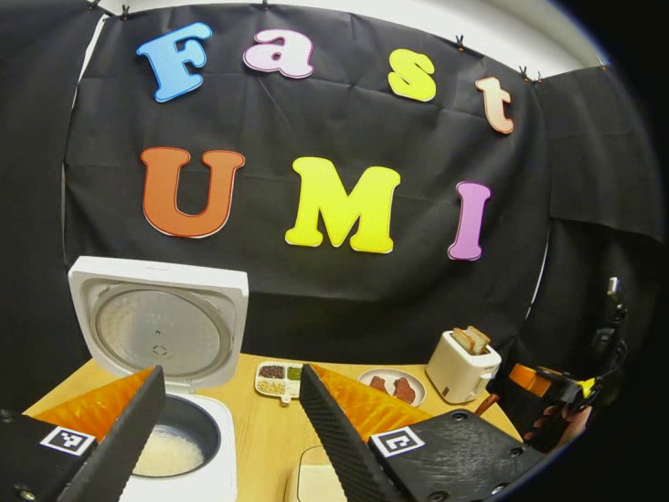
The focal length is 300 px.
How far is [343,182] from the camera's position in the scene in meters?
0.841

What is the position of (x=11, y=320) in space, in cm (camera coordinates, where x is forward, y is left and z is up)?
(39.2, 83.4, -24.1)

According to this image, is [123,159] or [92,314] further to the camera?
[123,159]

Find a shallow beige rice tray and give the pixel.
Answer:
(322, 490)

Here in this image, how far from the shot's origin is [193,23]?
602mm

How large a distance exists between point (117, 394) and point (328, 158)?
827 mm

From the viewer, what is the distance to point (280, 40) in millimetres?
702

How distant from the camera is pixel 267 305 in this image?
0.832 meters

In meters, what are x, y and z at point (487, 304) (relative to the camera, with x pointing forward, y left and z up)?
(0.918, -0.558, -0.206)

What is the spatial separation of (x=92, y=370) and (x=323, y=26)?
133.4 cm

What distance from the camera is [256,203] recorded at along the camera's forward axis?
789 mm

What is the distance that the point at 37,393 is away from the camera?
1.449ft

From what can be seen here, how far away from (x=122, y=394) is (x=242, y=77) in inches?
36.32

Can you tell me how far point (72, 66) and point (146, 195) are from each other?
0.590m

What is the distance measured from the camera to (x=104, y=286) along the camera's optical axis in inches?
10.19

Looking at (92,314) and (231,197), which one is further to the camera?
(231,197)

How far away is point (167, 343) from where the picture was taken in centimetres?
32.5

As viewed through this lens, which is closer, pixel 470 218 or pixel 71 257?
pixel 71 257

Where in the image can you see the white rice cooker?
(173, 469)
